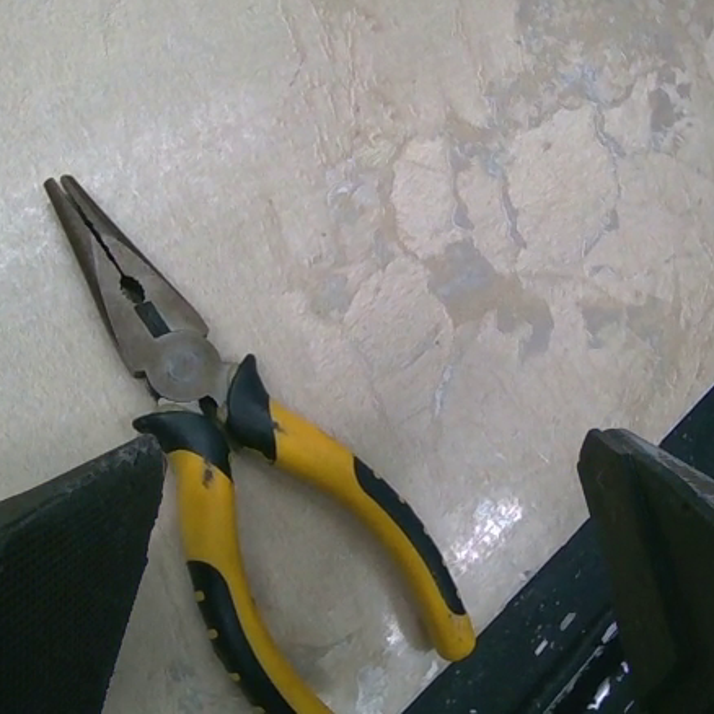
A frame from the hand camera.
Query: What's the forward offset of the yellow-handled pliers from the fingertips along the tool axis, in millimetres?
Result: 22
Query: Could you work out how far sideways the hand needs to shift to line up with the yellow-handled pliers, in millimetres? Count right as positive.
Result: -45
